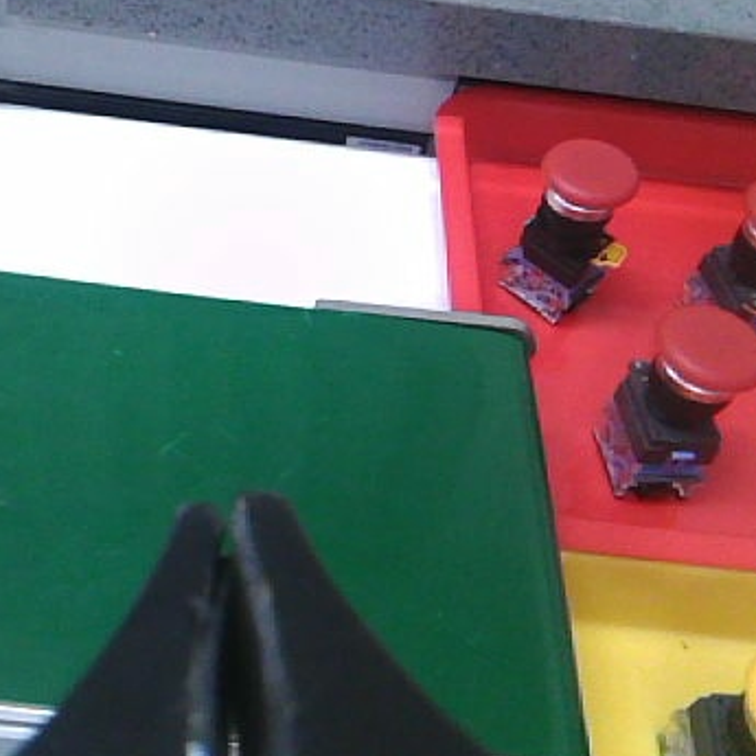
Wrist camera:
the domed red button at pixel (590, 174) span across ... 3.6 cm
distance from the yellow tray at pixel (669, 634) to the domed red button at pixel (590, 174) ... 17.3 cm
